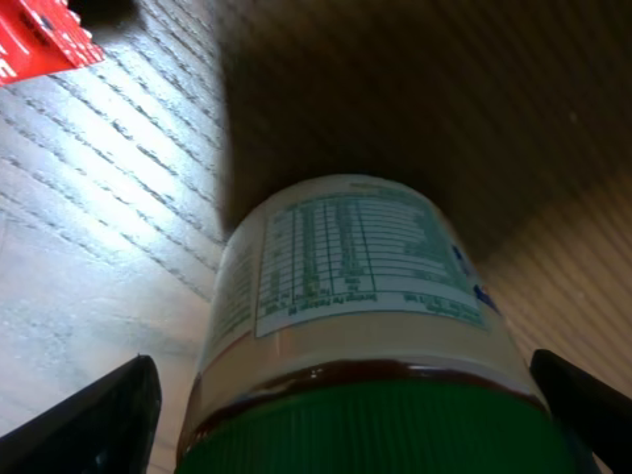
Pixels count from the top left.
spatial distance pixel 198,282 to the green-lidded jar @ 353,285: 7 centimeters
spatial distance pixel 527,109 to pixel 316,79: 5 centimeters
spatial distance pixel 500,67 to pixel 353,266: 6 centimeters
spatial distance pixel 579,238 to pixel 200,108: 11 centimeters
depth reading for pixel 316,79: 9 centimeters
